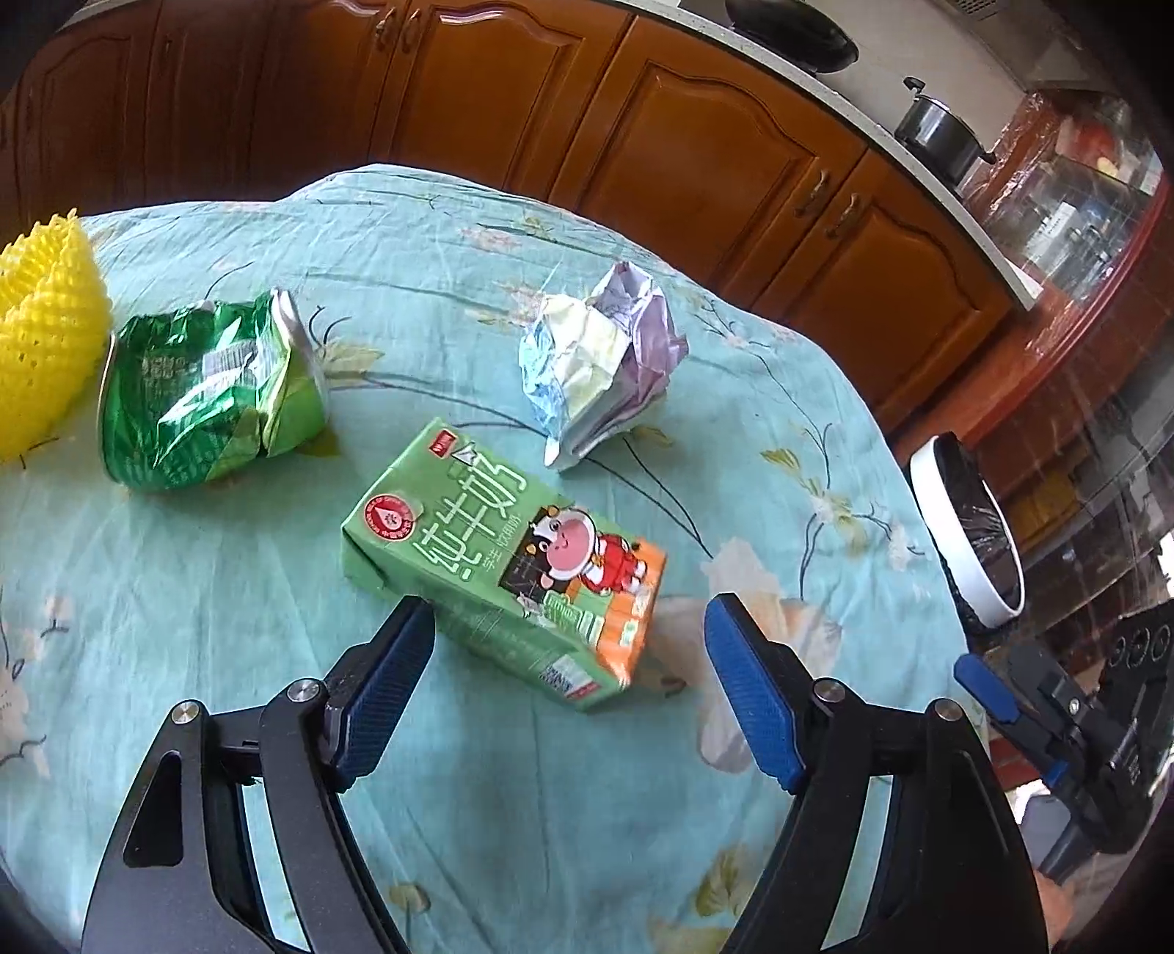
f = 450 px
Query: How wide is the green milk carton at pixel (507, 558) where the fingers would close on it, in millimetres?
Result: 52 mm
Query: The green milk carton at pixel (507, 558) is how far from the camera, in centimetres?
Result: 11 cm
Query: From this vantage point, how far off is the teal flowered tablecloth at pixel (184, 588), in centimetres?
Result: 10 cm
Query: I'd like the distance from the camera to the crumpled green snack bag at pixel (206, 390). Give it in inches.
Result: 4 in
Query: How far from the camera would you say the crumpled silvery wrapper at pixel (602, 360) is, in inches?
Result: 6 in
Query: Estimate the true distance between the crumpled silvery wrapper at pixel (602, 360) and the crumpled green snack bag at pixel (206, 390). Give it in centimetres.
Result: 14 cm
